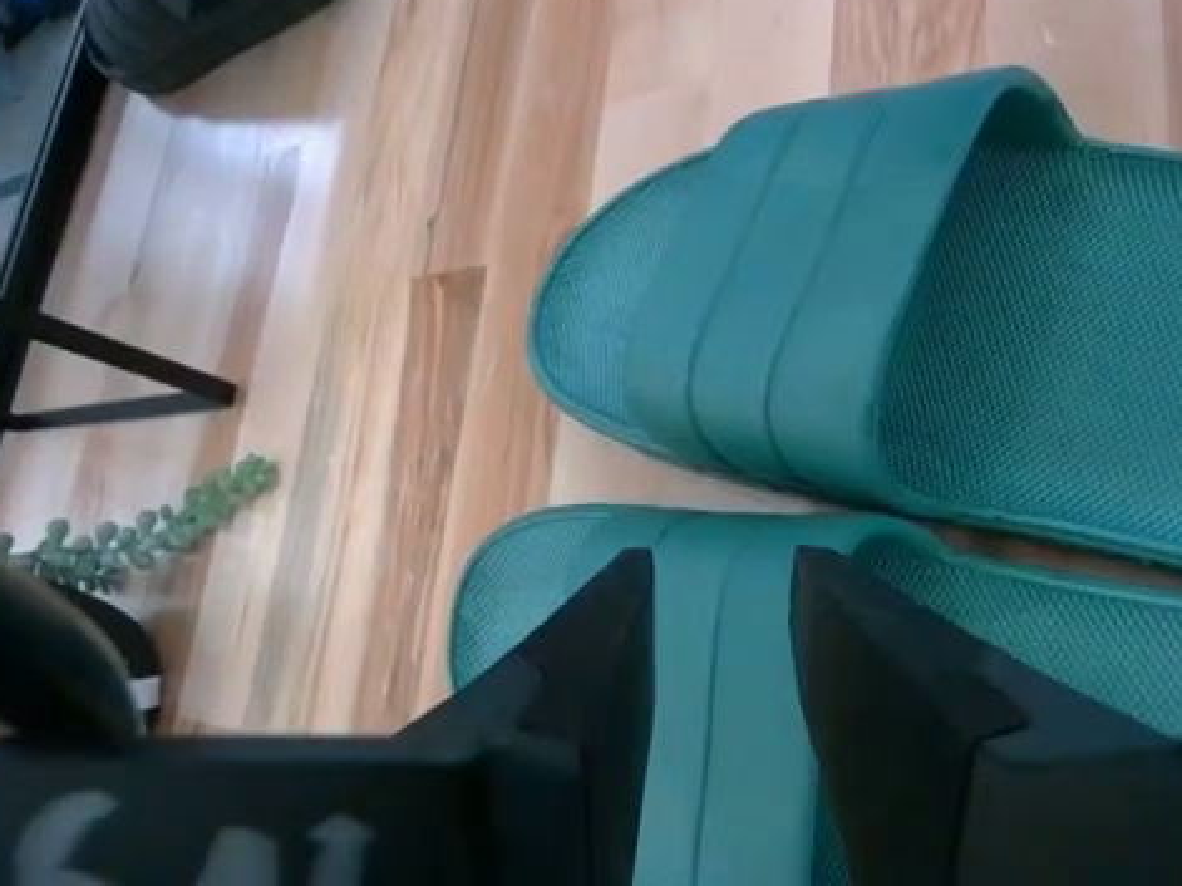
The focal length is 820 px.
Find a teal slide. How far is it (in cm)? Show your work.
Position in the image: (939, 309)
Endpoints: (979, 524), (1065, 114)
Apparent span = √((1065 - 979)² + (524 - 114)²) = 419 px
True span ≈ 9.5 cm
Distance from the camera = focal length × true span / apparent span = 820 × 9.5 / 419 = 18.6 cm
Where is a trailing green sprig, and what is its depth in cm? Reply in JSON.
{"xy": [86, 560], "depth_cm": 33.8}
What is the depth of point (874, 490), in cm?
17.2
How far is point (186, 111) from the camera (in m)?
0.464
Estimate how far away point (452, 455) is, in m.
0.295
